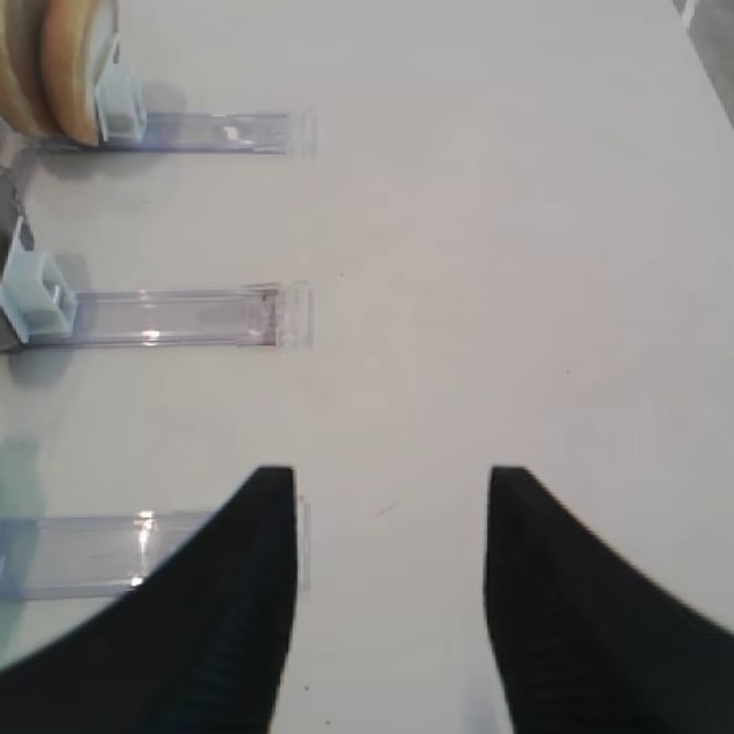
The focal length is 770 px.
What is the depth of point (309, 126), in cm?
46.4
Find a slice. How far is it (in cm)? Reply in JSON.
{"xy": [78, 31], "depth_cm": 35.0}
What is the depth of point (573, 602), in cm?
8.0
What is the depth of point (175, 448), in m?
0.325
